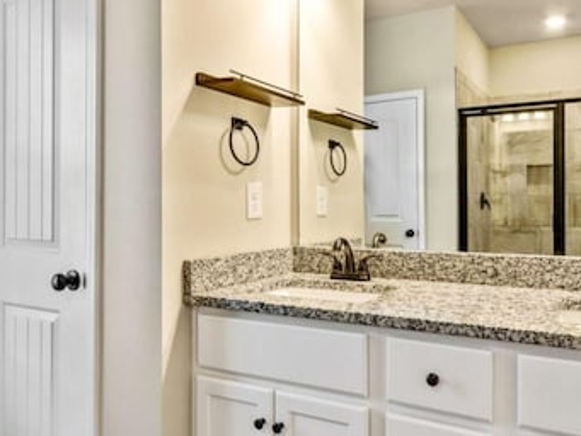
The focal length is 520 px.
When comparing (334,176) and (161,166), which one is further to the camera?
(334,176)

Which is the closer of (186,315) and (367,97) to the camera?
(186,315)

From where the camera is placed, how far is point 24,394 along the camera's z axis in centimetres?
193

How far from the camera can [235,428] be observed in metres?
1.57

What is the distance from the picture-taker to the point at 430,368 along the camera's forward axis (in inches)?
48.5

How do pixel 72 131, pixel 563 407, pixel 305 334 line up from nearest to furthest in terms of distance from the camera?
pixel 563 407
pixel 305 334
pixel 72 131

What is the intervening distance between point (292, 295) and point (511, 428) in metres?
0.79

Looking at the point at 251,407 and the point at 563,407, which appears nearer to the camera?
the point at 563,407

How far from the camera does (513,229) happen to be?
1.70 meters

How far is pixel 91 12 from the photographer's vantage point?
1695 millimetres

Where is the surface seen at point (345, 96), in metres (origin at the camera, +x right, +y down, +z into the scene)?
(0.22, -0.49, 2.08)

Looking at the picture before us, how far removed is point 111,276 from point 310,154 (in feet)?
2.90

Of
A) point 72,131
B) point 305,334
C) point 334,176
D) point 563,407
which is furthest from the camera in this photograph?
point 334,176

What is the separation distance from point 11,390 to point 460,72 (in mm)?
1960

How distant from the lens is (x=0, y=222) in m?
2.01

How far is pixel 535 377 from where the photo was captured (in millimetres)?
1096

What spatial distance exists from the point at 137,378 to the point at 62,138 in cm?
81

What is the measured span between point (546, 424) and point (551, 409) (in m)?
0.04

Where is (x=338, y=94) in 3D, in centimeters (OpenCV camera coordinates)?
(20, -50, 209)

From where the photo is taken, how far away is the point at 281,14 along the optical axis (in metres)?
2.04

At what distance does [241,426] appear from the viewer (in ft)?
5.10

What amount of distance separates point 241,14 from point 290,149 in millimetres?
531

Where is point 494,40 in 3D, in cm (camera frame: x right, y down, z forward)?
(70, -61, 173)
